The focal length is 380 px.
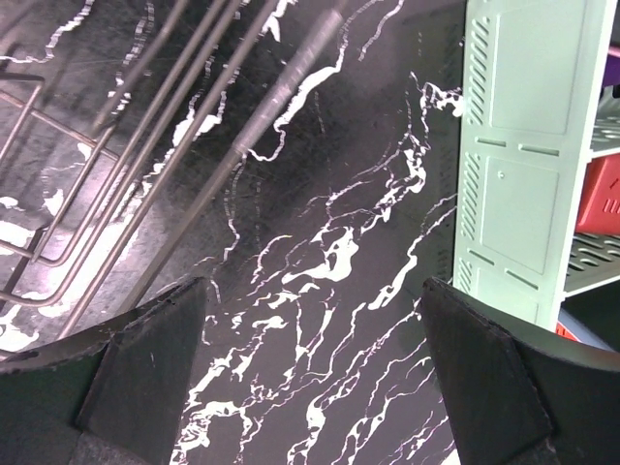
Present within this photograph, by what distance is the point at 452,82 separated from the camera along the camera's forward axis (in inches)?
9.61

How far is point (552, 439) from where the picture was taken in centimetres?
6.8

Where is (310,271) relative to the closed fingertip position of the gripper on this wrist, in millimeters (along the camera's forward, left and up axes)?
(110, 0, -5)

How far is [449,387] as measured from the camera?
0.384 ft

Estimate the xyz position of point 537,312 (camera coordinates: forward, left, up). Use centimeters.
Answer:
(22.8, -13.6, -4.6)

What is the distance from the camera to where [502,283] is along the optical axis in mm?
252

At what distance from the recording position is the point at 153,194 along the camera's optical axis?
0.688ft

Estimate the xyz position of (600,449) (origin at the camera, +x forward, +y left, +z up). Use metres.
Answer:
(0.060, -0.045, -0.034)

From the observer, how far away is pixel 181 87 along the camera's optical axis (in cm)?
19.6

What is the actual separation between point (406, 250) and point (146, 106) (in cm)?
19.2

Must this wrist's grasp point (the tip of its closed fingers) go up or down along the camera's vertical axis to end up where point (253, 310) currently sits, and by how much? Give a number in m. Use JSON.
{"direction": "down", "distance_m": 0.030}

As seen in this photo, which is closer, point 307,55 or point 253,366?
point 307,55

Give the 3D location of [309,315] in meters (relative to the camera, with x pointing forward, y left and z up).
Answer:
(0.272, 0.003, -0.056)

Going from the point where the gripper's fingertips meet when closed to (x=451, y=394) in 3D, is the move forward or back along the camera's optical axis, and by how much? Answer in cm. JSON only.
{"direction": "back", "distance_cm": 3.4}

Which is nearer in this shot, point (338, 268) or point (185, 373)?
point (185, 373)

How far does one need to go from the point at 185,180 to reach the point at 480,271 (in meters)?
0.21

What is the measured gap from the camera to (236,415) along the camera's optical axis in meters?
0.28

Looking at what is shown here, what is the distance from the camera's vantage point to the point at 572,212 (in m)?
0.19

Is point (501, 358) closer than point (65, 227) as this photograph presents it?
Yes

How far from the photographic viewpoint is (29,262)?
0.661ft

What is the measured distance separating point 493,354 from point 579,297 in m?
0.20

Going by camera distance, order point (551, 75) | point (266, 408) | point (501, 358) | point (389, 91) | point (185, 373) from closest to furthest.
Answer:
point (501, 358), point (185, 373), point (551, 75), point (389, 91), point (266, 408)

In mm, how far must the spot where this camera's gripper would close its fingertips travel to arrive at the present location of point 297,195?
99

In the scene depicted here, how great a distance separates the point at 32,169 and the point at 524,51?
0.26 metres

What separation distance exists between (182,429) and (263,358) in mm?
78

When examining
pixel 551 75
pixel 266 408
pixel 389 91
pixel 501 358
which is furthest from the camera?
pixel 266 408

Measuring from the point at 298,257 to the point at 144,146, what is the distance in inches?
4.46
